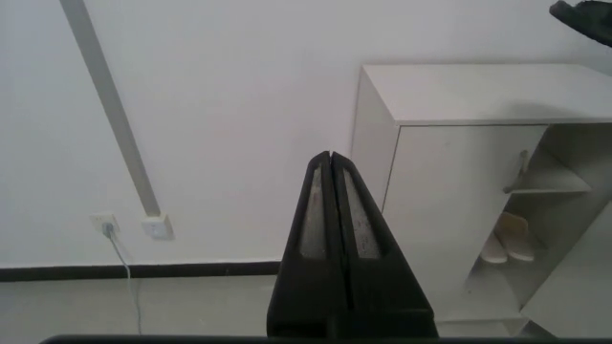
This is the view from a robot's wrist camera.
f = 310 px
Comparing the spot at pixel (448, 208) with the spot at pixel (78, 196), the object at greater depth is the spot at pixel (78, 196).
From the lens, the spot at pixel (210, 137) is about 75 cm away.
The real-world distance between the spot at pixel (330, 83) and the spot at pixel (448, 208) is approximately 35 cm.
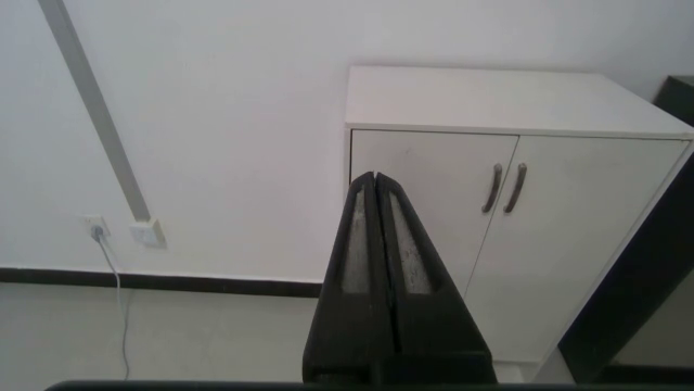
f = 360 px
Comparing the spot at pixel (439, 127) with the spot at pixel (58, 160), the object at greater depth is the spot at pixel (58, 160).
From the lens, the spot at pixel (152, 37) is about 68 cm away.
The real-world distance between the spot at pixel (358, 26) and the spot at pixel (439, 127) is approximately 30 cm.
